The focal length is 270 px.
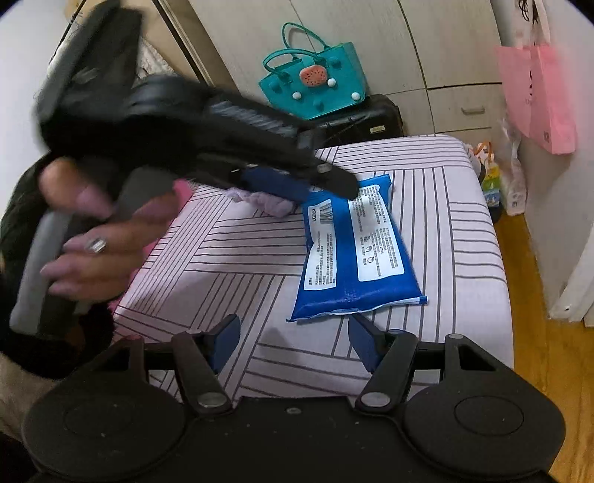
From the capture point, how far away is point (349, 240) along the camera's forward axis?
19.1cm

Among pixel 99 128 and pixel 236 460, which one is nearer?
pixel 236 460

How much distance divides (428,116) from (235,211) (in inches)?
37.23

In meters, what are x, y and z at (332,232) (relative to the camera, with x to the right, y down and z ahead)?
(0.029, -0.019, 0.203)

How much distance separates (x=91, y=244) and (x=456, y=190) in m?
0.262

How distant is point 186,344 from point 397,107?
1014mm

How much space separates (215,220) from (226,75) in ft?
3.831

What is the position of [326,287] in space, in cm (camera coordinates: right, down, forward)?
(2.1, 1.8, 17.2)

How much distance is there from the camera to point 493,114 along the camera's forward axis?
75.5 centimetres

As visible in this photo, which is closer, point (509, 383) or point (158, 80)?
point (509, 383)

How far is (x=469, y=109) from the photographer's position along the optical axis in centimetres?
78.3

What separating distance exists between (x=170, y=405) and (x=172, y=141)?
9.9 centimetres

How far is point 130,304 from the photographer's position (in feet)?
0.921

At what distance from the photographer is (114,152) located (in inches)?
4.24

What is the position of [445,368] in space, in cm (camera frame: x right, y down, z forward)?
(4.2, 3.0, 6.3)

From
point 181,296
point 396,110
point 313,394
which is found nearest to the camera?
point 313,394

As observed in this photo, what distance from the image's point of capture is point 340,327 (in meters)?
0.164

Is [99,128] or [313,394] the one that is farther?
[313,394]

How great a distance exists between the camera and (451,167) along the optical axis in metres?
0.226

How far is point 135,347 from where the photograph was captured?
74 mm

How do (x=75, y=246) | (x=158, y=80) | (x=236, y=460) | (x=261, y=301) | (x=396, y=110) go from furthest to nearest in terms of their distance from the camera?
(x=396, y=110)
(x=261, y=301)
(x=75, y=246)
(x=158, y=80)
(x=236, y=460)

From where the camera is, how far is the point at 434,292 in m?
0.153

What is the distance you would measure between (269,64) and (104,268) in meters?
1.041
